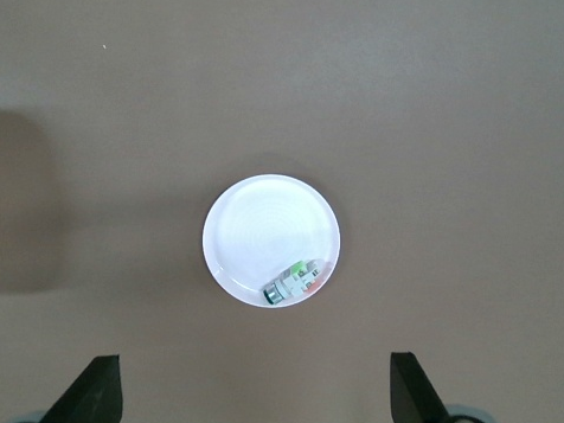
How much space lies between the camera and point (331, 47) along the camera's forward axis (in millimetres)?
580

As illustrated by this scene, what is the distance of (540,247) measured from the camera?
630 millimetres

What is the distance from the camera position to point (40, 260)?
0.641 meters

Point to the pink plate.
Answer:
(261, 220)

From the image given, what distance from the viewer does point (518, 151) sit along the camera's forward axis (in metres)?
0.603

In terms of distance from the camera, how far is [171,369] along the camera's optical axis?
2.207 ft

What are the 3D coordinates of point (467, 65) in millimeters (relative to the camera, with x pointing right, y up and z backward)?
(240, 189, -582)

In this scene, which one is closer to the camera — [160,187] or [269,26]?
[269,26]

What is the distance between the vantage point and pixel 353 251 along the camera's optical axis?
2.081 feet

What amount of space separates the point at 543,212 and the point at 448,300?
176 millimetres

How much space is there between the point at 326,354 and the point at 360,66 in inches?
15.86

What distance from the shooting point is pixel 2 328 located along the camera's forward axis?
2.175 feet

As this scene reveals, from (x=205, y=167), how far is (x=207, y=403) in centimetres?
34.9

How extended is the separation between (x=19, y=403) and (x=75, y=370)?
0.340 ft

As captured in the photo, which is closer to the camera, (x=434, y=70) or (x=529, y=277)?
(x=434, y=70)

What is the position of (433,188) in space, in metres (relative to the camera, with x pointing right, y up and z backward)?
(0.203, 0.031, -0.615)

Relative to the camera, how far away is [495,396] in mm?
676
